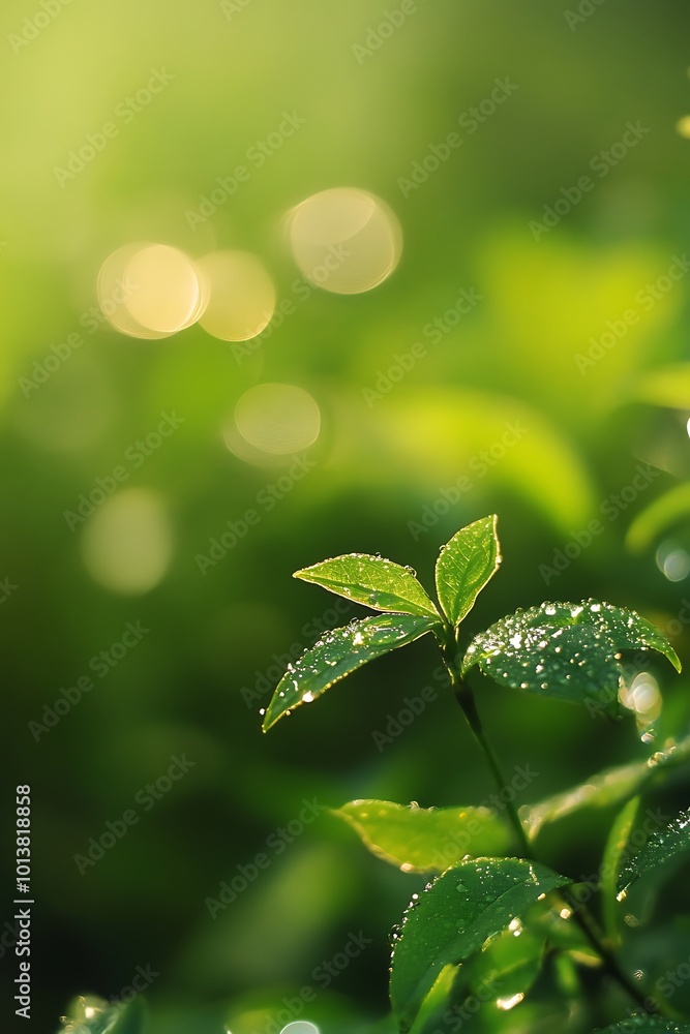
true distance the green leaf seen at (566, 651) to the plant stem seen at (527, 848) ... 5 cm.
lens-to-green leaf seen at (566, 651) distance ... 25 cm.
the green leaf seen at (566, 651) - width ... 2 cm.
